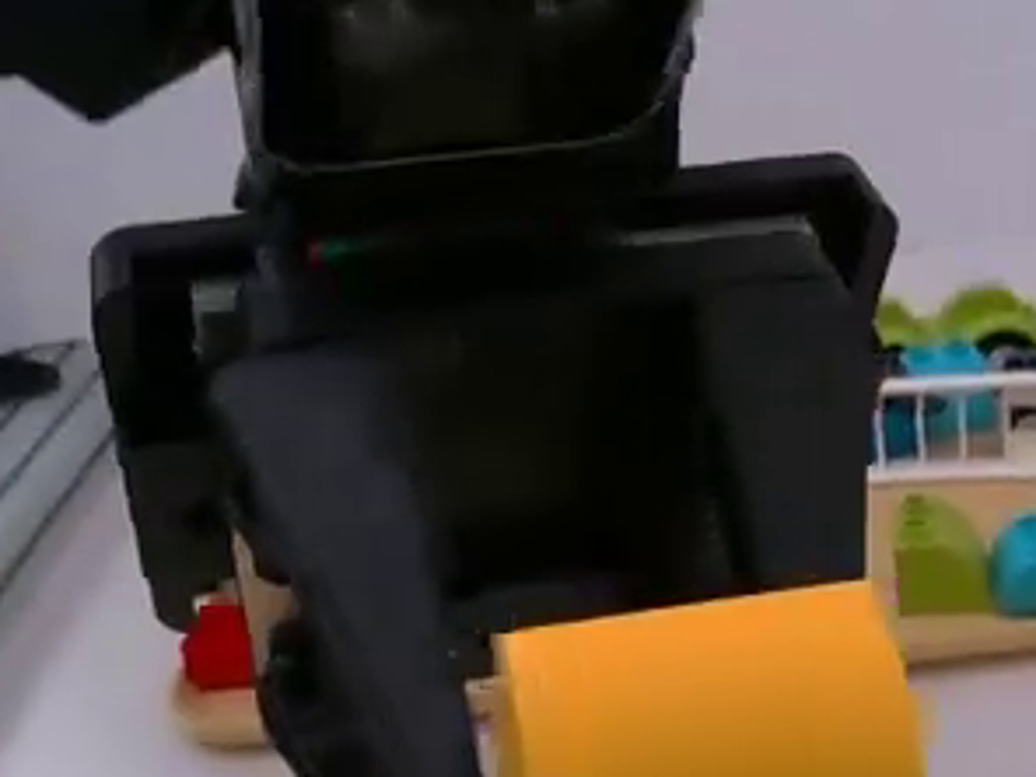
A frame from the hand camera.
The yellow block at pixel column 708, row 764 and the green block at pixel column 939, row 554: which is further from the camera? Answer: Looks like the green block.
